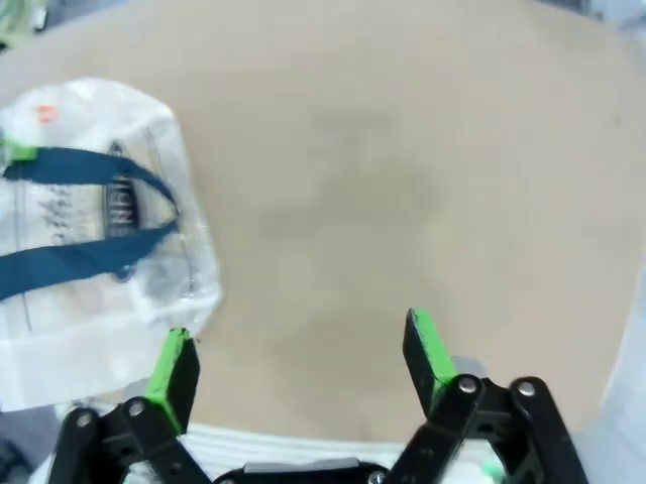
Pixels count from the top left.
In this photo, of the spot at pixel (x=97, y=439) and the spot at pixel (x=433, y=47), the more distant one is the spot at pixel (x=433, y=47).
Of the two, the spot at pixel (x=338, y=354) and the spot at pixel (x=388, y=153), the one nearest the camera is the spot at pixel (x=388, y=153).
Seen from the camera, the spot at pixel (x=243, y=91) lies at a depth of 407 millimeters.
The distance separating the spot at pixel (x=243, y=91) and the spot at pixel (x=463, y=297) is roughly 354 millimeters.
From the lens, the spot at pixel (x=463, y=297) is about 387 millimeters away.
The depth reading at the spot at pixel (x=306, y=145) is 402 millimeters.
